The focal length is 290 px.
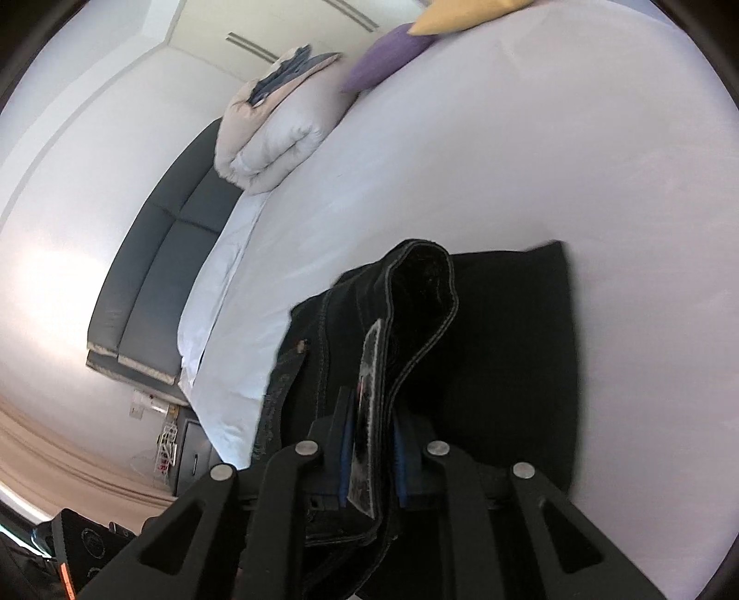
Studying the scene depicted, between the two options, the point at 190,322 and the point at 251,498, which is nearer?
the point at 251,498

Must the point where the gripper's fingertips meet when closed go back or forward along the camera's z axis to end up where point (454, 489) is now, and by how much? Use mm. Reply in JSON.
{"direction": "back", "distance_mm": 71}

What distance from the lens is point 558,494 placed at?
2.00 inches

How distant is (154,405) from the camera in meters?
1.283

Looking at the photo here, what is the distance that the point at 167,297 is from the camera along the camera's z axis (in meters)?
1.368

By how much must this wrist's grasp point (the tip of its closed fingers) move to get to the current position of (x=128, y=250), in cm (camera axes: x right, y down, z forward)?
(-146.0, -45.2, 110.1)

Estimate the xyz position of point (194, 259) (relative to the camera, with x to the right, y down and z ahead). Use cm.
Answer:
(-107.2, -36.5, 149.0)

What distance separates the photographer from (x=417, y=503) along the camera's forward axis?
62 mm

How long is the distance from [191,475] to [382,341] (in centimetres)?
160.3

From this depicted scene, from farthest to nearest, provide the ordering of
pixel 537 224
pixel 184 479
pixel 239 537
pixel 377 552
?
pixel 184 479 → pixel 537 224 → pixel 377 552 → pixel 239 537

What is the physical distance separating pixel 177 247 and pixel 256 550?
73.84 inches

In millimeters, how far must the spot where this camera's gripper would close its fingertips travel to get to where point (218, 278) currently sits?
1316

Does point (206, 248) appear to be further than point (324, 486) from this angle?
Yes

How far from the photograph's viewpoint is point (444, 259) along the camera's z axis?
0.412 feet

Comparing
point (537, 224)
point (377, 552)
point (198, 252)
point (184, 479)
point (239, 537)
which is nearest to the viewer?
point (239, 537)

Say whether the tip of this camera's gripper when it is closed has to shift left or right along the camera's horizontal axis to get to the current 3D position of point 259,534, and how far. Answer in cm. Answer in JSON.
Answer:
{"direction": "left", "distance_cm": 2.4}

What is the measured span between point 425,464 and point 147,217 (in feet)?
6.571

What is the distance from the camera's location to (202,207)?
1.537 meters

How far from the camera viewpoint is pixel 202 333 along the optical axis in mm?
1100

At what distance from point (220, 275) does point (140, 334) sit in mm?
671

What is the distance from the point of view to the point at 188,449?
1152 mm

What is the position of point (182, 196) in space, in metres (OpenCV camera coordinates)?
(-1.235, -0.808, 1.459)

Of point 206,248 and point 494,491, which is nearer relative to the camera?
point 494,491

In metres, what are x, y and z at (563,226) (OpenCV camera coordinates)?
(0.124, -0.058, 0.143)

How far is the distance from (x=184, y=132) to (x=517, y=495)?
2818mm

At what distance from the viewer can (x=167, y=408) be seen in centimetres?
129.7
